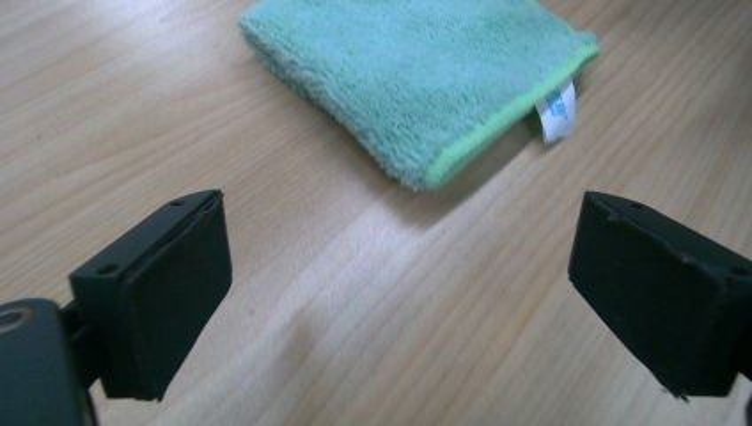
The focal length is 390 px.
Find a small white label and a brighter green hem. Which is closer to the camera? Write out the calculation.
Small white label: pixel (557, 107), depth ≈ 17.0 cm
Brighter green hem: pixel (454, 155), depth ≈ 14.7 cm
Compare the depths: 14.7 < 17.0
Closer: brighter green hem
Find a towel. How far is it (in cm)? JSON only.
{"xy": [426, 71], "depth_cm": 16.5}
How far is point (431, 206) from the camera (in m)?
0.16
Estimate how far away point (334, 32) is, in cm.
17.7
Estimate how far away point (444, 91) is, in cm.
16.0
